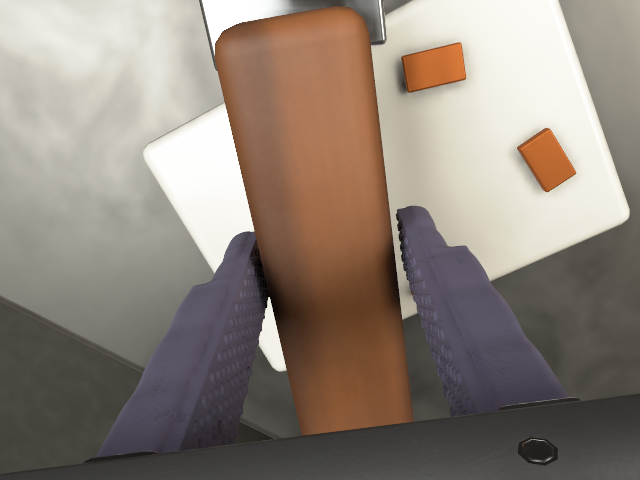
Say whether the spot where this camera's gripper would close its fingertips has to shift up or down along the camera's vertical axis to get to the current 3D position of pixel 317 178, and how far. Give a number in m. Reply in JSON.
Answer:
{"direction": "up", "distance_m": 0.022}

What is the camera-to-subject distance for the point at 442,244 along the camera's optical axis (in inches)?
6.38

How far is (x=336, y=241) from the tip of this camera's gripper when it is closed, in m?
0.038

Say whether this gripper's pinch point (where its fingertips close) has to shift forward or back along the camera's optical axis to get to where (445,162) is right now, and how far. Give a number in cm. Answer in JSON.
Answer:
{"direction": "forward", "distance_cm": 4.3}

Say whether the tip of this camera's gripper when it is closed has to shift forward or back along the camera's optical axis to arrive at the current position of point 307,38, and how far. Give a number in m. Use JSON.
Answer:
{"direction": "back", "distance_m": 0.063}

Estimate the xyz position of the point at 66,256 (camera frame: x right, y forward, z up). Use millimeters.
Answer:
(-135, 285, -9)

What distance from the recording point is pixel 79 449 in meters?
1.316

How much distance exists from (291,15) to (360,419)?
0.141 meters

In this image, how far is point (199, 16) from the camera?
0.803 feet

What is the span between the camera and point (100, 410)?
1.277m

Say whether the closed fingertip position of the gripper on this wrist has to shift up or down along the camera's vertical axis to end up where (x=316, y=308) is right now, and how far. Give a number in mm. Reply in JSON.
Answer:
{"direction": "down", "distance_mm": 20}

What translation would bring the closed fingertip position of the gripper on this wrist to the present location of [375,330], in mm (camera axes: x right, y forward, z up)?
(14, -24, -28)

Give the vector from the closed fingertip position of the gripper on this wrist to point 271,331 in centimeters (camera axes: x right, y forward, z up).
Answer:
(-3.0, 7.4, -4.5)

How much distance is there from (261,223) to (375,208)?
0.118 feet

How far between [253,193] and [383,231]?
0.140ft

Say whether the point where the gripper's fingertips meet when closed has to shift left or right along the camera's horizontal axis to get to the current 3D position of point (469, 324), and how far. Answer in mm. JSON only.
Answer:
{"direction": "right", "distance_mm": 28}

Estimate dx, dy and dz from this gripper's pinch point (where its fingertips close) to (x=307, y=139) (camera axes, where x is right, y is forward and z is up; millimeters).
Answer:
(-8, -52, 32)

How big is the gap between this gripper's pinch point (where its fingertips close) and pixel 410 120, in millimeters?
78

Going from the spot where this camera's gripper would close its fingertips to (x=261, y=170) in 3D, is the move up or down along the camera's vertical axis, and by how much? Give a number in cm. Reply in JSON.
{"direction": "up", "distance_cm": 2.4}

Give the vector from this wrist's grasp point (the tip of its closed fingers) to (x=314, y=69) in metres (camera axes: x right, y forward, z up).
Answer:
(-0.006, -0.060, 0.050)
